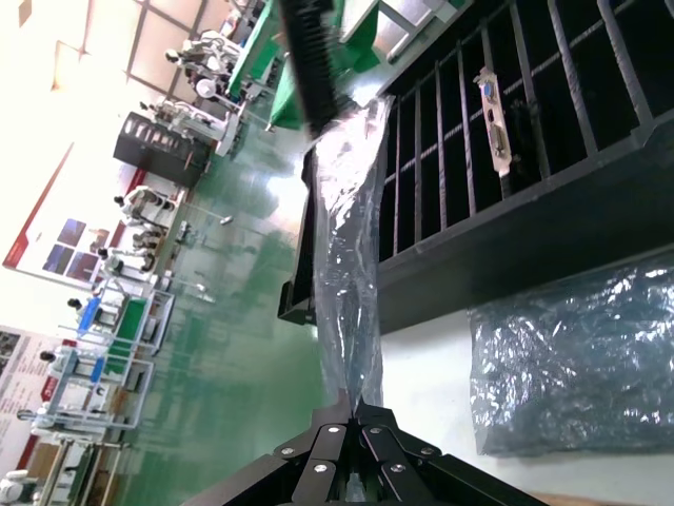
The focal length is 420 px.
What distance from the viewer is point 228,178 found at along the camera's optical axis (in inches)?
251.26

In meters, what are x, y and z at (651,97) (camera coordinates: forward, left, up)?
(0.315, -0.244, 0.118)

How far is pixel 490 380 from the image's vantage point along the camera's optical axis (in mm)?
439

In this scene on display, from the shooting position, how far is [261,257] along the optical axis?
3.831m

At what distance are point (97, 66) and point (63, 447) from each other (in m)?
6.295

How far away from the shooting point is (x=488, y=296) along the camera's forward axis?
487 mm

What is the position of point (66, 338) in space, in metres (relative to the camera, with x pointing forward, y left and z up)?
(6.472, 4.229, -1.388)

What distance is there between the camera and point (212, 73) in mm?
6084

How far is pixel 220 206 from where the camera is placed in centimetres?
610.2

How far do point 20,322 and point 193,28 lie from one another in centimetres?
552.4

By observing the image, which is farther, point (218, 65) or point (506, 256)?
point (218, 65)

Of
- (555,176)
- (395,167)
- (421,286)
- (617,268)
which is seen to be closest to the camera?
(555,176)

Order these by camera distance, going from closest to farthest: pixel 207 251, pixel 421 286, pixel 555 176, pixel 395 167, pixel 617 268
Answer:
pixel 555 176, pixel 617 268, pixel 421 286, pixel 395 167, pixel 207 251

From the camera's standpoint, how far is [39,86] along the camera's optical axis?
725.0cm

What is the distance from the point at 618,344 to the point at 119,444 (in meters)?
6.463

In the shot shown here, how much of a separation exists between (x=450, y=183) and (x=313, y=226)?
0.289 meters

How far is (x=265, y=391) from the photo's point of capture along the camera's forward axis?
9.157 ft

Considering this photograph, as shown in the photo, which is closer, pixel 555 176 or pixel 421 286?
pixel 555 176

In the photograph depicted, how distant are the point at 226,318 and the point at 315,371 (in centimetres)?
194.4

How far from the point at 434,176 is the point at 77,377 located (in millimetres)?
6700

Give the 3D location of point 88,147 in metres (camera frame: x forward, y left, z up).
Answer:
(7.527, 4.508, 1.910)

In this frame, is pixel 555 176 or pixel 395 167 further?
pixel 395 167

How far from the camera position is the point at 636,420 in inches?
12.78
